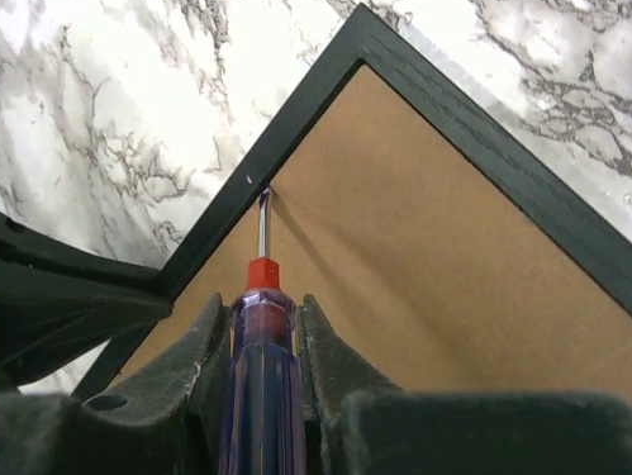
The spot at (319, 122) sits 208 mm from the camera.
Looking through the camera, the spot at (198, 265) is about 243 mm away.
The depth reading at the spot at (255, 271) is 154 mm.
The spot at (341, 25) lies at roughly 199 mm from the camera.
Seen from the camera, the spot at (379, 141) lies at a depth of 196 mm.
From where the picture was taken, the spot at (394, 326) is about 197 mm away.
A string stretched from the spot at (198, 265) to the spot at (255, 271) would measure 97 mm.
